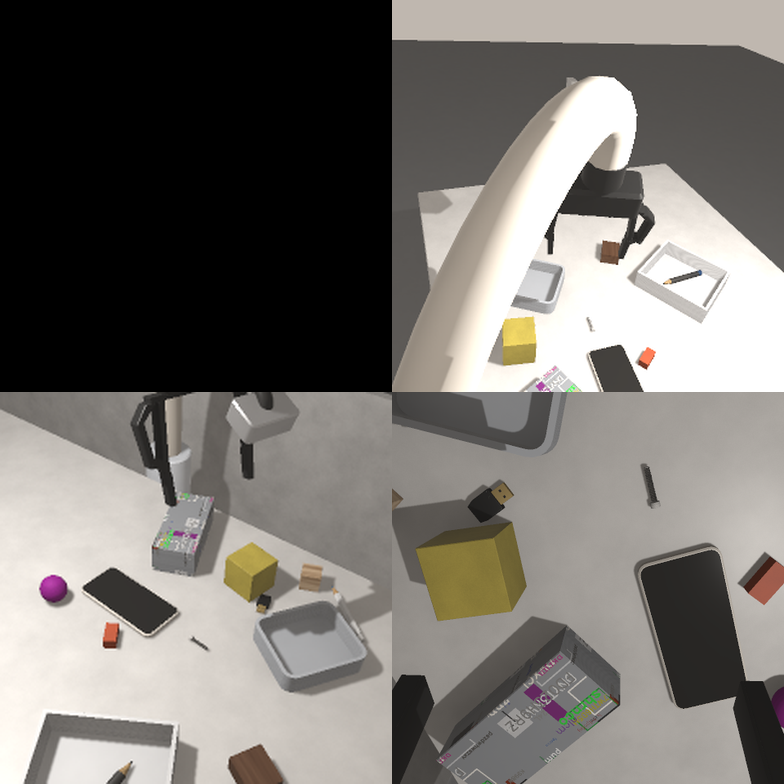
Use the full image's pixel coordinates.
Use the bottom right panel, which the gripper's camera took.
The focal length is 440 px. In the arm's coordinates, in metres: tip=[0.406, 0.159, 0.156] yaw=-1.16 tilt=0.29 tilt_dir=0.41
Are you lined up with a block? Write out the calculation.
Block: pixel (473, 571)
Spot straight below the gripper: (605, 537)
Offset right in the image ≈ -0.088 m
Offset up in the image ≈ -0.013 m
Image right, in the arm's axes = (cos(yaw), sin(yaw)) = (cos(-1.16), sin(-1.16)) = (0.399, -0.917)
Image up, in the arm's axes = (-sin(yaw), cos(yaw)) = (0.917, 0.399)
Move = offset right × image right + offset up × image up = -0.088 × (0.399, -0.917) + (-0.013) × (0.917, 0.399) = (-0.047, 0.076) m
New position = tip + move = (0.406, 0.159) + (-0.047, 0.076) = (0.359, 0.235) m
Distance to move = √((-0.047)² + 0.076²) = 0.089 m
Lined up (within 0.02 m)? 0.089 ≥ 0.02, so no
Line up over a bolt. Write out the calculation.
Bolt: pixel (652, 489)
Spot straight below the gripper: (605, 537)
Offset right in the image ≈ 0.036 m
Offset up in the image ≈ 0.039 m
Image right, in the arm's axes = (cos(yaw), sin(yaw)) = (cos(-1.16), sin(-1.16)) = (0.399, -0.917)
Image up, in the arm's axes = (-sin(yaw), cos(yaw)) = (0.917, 0.399)
Move = offset right × image right + offset up × image up = 0.036 × (0.399, -0.917) + 0.039 × (0.917, 0.399) = (0.050, -0.017) m
New position = tip + move = (0.406, 0.159) + (0.050, -0.017) = (0.456, 0.142) m
Distance to move = √(0.050² + (-0.017)²) = 0.053 m
Lined up before the move (within 0.02 m)? 0.053 ≥ 0.02, so no
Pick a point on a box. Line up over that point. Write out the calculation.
Box: pixel (533, 714)
Spot straight below the gripper: (605, 537)
Offset right in the image ≈ -0.054 m
Offset up in the image ≈ -0.134 m
Image right, in the arm's axes = (cos(yaw), sin(yaw)) = (cos(-1.16), sin(-1.16)) = (0.399, -0.917)
Image up, in the arm's axes = (-sin(yaw), cos(yaw)) = (0.917, 0.399)
Move = offset right × image right + offset up × image up = -0.054 × (0.399, -0.917) + (-0.134) × (0.917, 0.399) = (-0.144, -0.004) m
New position = tip + move = (0.406, 0.159) + (-0.144, -0.004) = (0.262, 0.155) m
Distance to move = √((-0.144)² + (-0.004)²) = 0.144 m
Lined up before the move (within 0.02 m)? 0.144 ≥ 0.02, so no
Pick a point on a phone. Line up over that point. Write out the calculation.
Phone: pixel (694, 625)
Spot straight below the gripper: (605, 537)
Offset right in the image ≈ 0.076 m
Offset up in the image ≈ -0.073 m
Image right, in the arm's axes = (cos(yaw), sin(yaw)) = (cos(-1.16), sin(-1.16)) = (0.399, -0.917)
Image up, in the arm's axes = (-sin(yaw), cos(yaw)) = (0.917, 0.399)
Move = offset right × image right + offset up × image up = 0.076 × (0.399, -0.917) + (-0.073) × (0.917, 0.399) = (-0.037, -0.099) m
New position = tip + move = (0.406, 0.159) + (-0.037, -0.099) = (0.369, 0.060) m
Distance to move = √((-0.037)² + (-0.099)²) = 0.106 m
Lined up before the move (within 0.02 m)? 0.106 ≥ 0.02, so no
